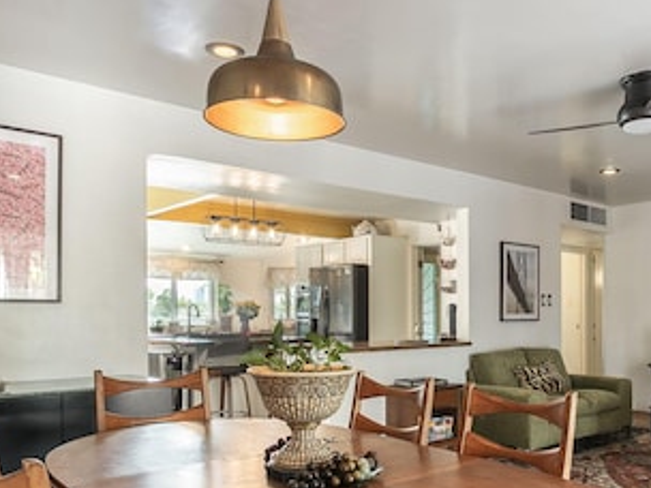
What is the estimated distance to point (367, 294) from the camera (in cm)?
692

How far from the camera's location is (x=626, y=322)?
6656 millimetres

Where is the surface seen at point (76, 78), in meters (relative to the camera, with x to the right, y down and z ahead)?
(-1.25, -0.83, 3.64)

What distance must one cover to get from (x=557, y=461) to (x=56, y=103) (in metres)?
3.10

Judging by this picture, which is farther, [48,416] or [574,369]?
[574,369]

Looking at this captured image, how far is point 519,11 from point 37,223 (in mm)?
2548

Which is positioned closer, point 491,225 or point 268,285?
point 491,225

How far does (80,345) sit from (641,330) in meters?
5.64

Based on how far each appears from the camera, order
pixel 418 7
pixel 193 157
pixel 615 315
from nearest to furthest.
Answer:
pixel 418 7
pixel 193 157
pixel 615 315

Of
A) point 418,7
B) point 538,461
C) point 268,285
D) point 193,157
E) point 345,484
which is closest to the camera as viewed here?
point 345,484

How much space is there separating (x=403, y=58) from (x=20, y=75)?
1.91 m

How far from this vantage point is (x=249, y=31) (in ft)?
9.58

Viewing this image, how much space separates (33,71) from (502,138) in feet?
9.09

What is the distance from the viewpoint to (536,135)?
167 inches

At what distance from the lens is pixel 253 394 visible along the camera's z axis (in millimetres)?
4662

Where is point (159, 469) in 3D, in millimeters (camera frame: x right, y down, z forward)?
(-428, 601, 1694)

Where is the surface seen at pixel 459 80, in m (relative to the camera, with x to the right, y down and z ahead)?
(0.71, -0.84, 3.33)

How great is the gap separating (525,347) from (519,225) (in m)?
1.17

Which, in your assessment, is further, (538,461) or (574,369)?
(574,369)

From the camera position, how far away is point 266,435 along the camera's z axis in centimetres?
211

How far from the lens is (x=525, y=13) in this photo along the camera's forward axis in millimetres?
2590

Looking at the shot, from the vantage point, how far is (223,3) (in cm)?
269

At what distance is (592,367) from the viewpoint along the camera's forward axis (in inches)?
297
